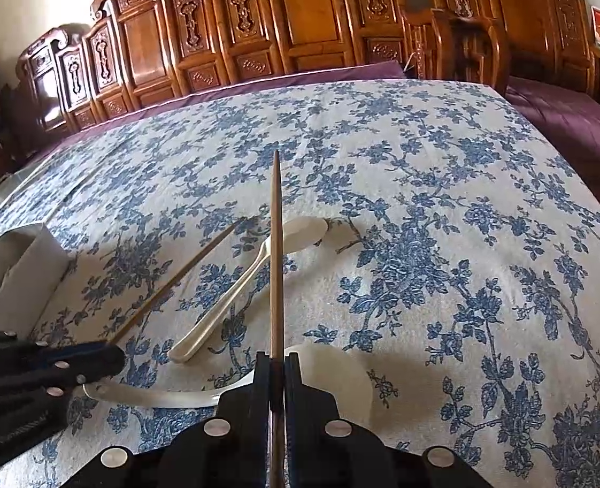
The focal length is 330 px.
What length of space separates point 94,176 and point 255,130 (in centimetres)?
27.9

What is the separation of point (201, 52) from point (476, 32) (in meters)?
0.995

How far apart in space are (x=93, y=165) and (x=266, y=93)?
1.138 ft

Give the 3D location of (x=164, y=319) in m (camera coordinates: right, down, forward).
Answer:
(-0.096, 0.052, 0.215)

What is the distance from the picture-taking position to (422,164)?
1.013ft

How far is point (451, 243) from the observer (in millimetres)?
225

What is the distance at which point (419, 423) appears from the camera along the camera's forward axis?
0.139 meters

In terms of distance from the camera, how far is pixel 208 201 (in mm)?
318

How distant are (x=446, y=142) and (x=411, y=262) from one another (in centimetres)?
19.6

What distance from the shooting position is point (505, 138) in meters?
0.337

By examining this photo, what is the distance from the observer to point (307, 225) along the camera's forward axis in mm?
242

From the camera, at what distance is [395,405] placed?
14.9cm

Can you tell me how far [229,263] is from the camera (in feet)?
0.806

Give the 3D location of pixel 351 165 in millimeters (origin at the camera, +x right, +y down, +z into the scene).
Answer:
(52, -80, 324)

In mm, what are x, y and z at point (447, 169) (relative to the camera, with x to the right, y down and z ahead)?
(145, -76, 297)

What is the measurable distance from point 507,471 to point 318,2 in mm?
1303

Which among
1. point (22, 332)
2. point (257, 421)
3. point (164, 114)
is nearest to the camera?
point (257, 421)

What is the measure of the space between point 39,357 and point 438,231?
0.275 m

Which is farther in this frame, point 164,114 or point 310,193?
point 164,114

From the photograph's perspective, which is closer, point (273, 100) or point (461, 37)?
point (273, 100)

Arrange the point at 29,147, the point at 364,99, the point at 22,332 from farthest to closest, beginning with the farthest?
the point at 29,147 → the point at 364,99 → the point at 22,332

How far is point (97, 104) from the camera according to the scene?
1.289m
